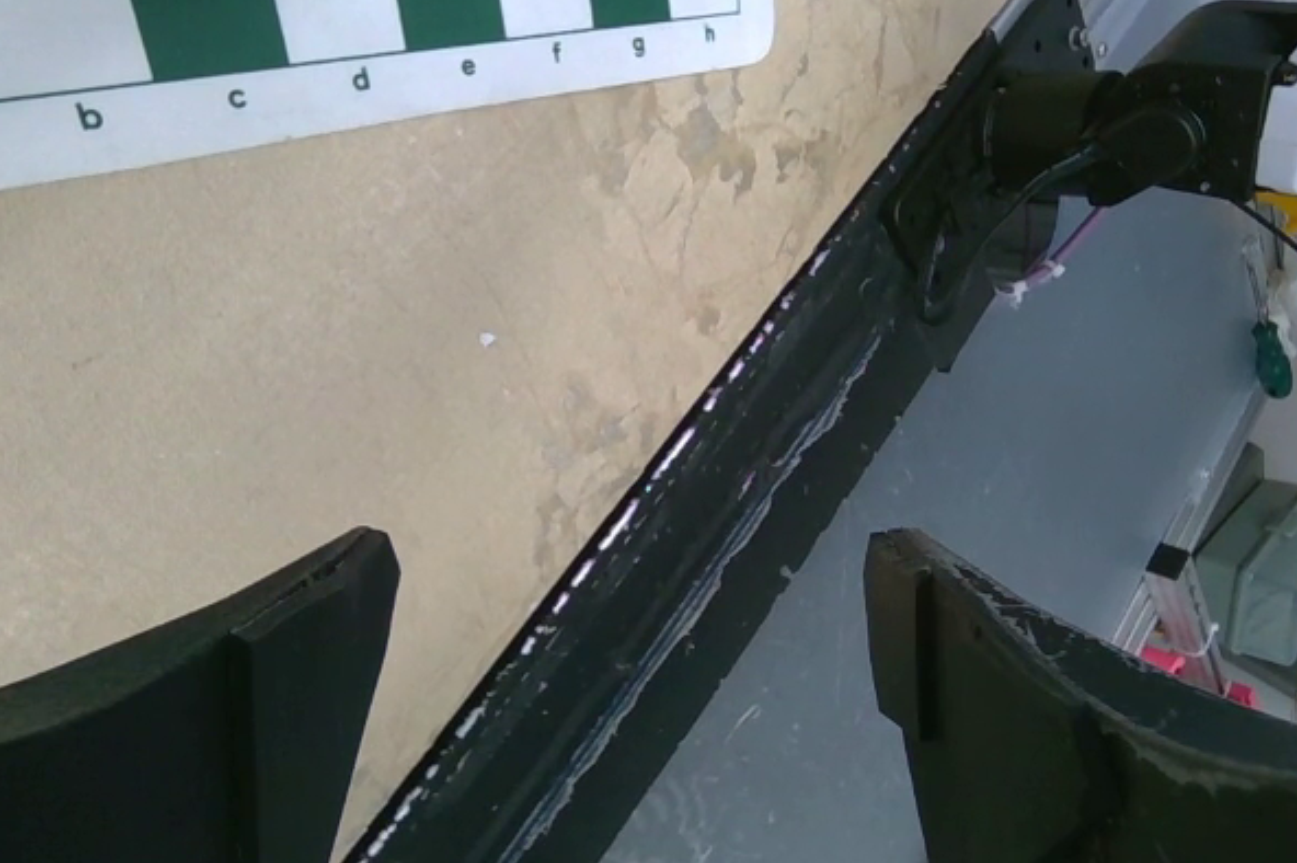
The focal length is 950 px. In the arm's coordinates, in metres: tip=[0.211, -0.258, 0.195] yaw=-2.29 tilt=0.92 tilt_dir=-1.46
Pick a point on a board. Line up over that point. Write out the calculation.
Board: pixel (40, 18)
Going straight down, the gripper lands at: (254, 378)
Gap right in the image ≈ -0.045 m
Gap up in the image ≈ 0.097 m
Image right, in the arm's axes = (cos(yaw), sin(yaw)) = (cos(-2.29), sin(-2.29)) = (-0.659, -0.752)
Image up, in the arm's axes = (-sin(yaw), cos(yaw)) = (0.752, -0.659)
Move = gap right * image right + gap up * image up = -0.045 * (-0.659, -0.752) + 0.097 * (0.752, -0.659) = (0.103, -0.030) m
Target = tip + move = (0.211, -0.258) + (0.103, -0.030) = (0.314, -0.288) m
Distance to move = sqrt(0.103^2 + (-0.030)^2) = 0.107 m
Lined up before the move (within 0.02 m)? 0.107 >= 0.02, so no
